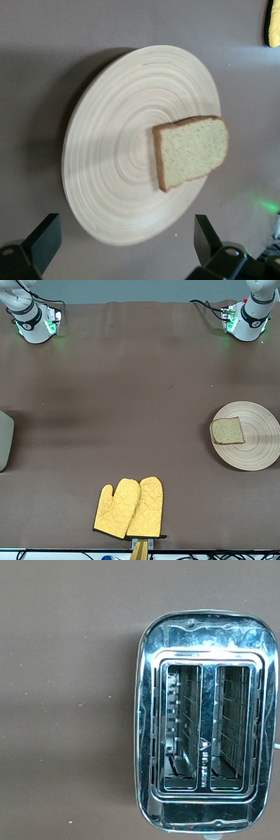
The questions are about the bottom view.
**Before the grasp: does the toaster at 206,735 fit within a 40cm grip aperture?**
Yes

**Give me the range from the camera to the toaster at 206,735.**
About 400mm from the camera.

